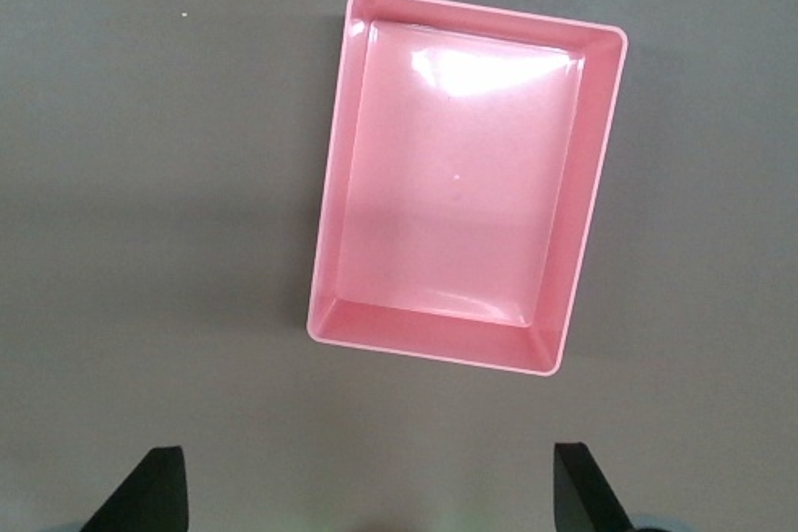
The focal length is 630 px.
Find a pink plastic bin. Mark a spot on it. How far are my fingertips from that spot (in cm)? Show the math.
Where the fingertips would meet: at (370, 455), depth ≈ 16.4 cm
Pink plastic bin: at (474, 113), depth ≈ 63.8 cm
Forward = object depth - fingertip depth = 63.8 - 16.4 = 47.4 cm
Right of the fingertips ≈ 7.5 cm
Down from the fingertips ≈ -17.7 cm
Distance = sqrt(forward^2 + right^2 + down^2) = sqrt(47.4^2 + 7.5^2 + (-17.7)^2) = 51.1 cm
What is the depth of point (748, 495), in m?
0.72
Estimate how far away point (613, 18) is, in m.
0.62
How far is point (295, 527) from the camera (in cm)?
74.6
